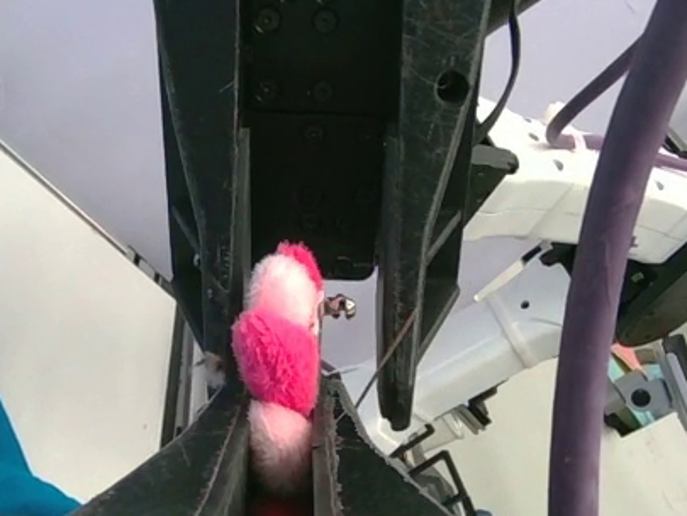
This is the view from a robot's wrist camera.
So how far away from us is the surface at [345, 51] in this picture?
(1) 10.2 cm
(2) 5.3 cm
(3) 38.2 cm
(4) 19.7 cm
4
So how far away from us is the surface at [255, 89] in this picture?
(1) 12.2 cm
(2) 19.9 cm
2
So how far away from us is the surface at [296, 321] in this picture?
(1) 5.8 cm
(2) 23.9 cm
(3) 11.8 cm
3
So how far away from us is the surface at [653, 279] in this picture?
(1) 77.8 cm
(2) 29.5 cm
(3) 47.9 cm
3
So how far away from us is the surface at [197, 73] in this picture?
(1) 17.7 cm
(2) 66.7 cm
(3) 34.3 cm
1
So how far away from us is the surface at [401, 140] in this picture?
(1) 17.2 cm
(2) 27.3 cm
1
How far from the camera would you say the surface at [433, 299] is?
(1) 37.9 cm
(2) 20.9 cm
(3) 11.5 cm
2
